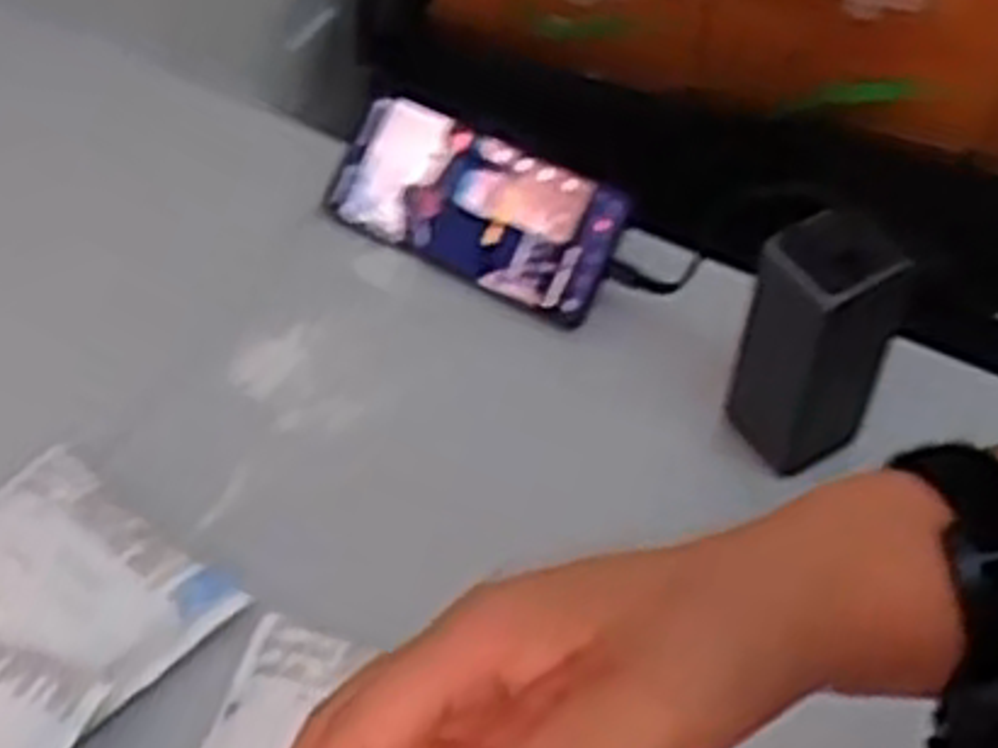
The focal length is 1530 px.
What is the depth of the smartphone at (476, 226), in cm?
83.4
